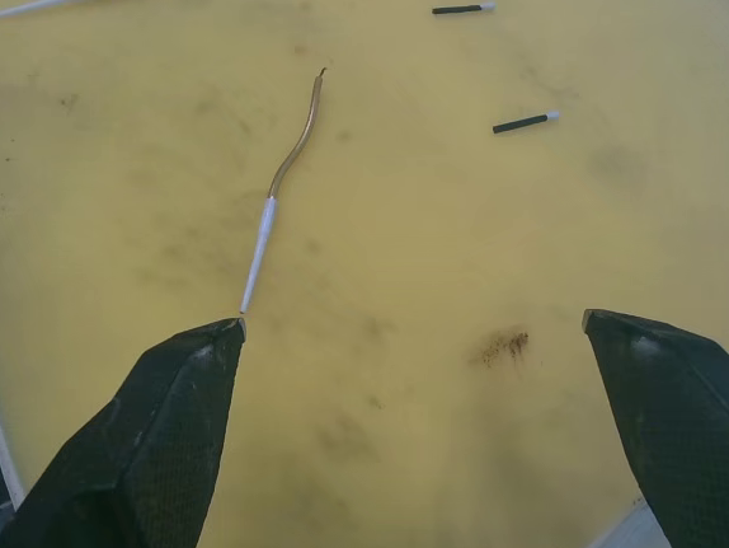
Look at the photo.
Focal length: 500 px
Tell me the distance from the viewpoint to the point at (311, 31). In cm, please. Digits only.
23.4
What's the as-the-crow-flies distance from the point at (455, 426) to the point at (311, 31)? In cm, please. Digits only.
18.7
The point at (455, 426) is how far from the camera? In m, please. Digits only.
0.174
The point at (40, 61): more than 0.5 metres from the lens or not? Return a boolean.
False
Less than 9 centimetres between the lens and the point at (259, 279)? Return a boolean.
False
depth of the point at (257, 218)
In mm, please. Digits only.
190
